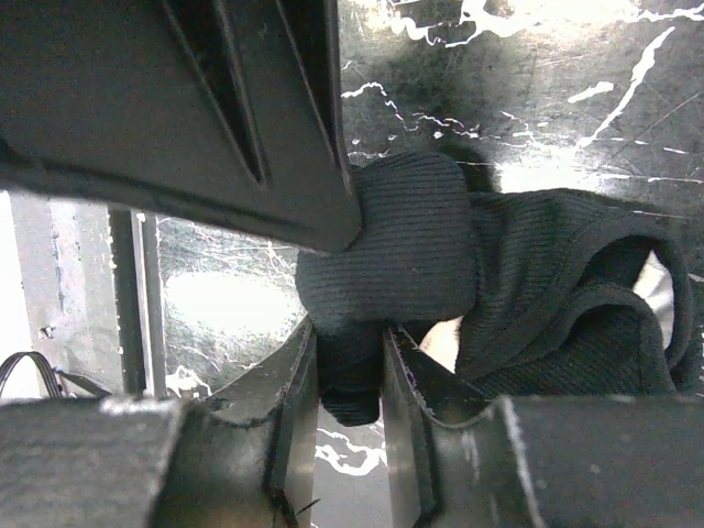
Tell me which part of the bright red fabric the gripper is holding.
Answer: The fabric is black or very dark, not red.
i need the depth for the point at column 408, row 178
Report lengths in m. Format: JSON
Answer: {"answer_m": 0.116}
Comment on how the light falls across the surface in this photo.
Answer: Bright, washed-out glare reflects off parts of the shiny surface.
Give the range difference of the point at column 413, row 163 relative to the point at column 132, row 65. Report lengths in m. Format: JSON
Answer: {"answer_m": 0.058}
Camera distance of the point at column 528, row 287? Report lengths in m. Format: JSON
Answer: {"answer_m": 0.127}
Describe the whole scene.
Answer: A gripper's dark jaws are pinching a bunched piece of dark ribbed fabric, with small pale patches showing in its folds. The fabric rests on a glossy dark surface with white marble-like veins. A paler area with a dark cable is visible at the left edge.
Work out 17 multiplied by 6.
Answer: 102
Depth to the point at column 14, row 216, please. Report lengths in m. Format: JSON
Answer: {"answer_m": 0.307}
